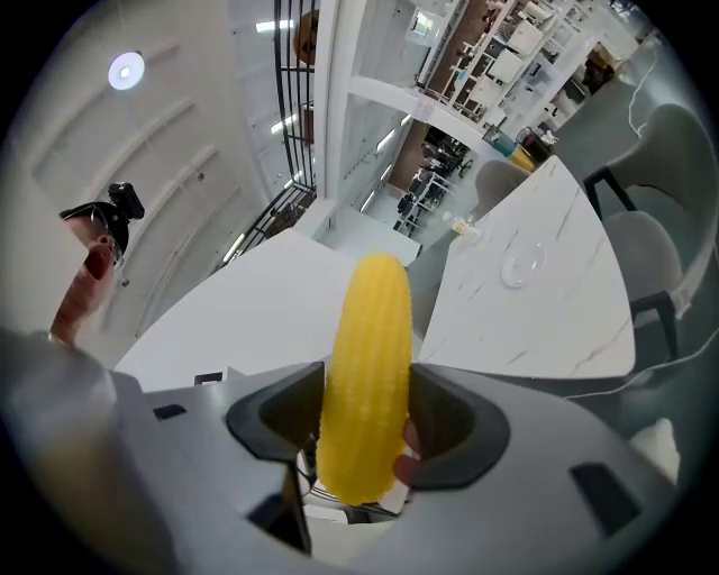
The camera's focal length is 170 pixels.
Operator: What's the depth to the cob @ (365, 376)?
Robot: Roughly 9.6 cm
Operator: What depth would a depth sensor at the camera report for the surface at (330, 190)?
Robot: Roughly 336.4 cm
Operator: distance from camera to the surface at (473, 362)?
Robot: Roughly 40.8 cm
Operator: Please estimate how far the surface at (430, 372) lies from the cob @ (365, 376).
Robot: Roughly 3.9 cm
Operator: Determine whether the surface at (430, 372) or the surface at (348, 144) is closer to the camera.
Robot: The surface at (430, 372)
